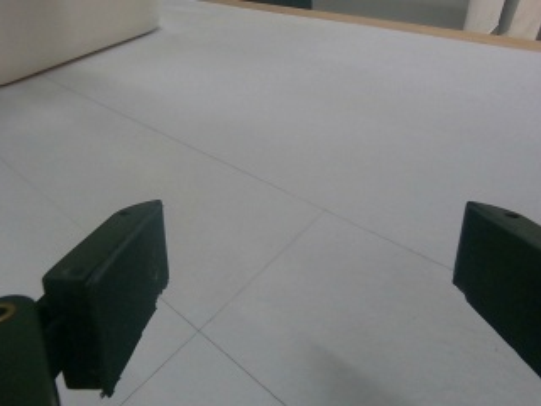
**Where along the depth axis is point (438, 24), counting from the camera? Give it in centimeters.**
162 centimeters

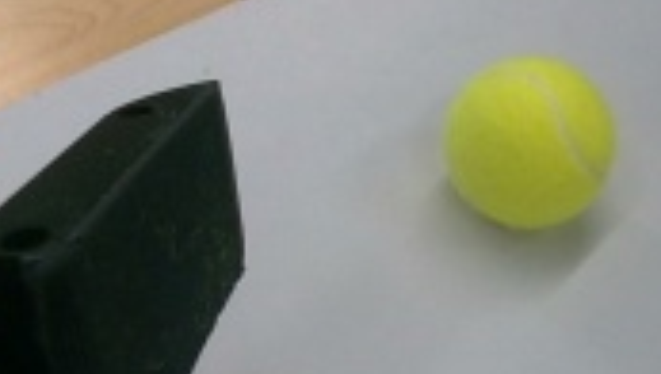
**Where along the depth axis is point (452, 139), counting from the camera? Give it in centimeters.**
31 centimeters

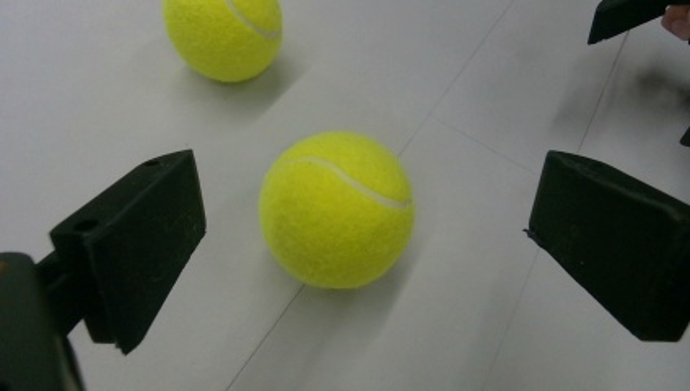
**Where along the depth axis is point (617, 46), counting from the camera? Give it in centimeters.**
29 centimeters

